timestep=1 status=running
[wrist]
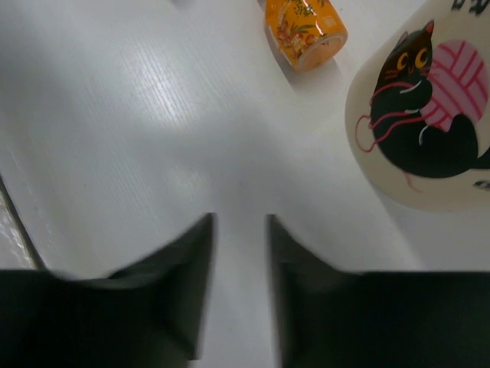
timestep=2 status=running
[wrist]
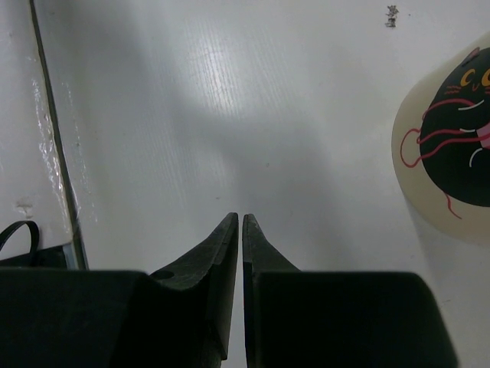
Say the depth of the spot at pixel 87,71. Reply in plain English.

In camera coordinates, the spot at pixel 87,71 has a depth of 30.8 cm.

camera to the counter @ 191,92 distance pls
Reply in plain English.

From where the picture was taken, the counter @ 191,92 is about 31.4 cm away.

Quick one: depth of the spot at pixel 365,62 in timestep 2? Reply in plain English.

In camera coordinates, the spot at pixel 365,62 in timestep 2 has a depth of 33.3 cm.

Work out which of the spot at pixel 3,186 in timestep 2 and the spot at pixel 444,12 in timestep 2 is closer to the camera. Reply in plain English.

Measured from the camera, the closer of the spot at pixel 3,186 in timestep 2 and the spot at pixel 444,12 in timestep 2 is the spot at pixel 3,186 in timestep 2.

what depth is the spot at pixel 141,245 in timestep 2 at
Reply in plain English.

Judging by eye, the spot at pixel 141,245 in timestep 2 is 29.0 cm from the camera.

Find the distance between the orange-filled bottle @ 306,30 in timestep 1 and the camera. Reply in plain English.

The orange-filled bottle @ 306,30 in timestep 1 lies at roughly 28.8 cm from the camera.

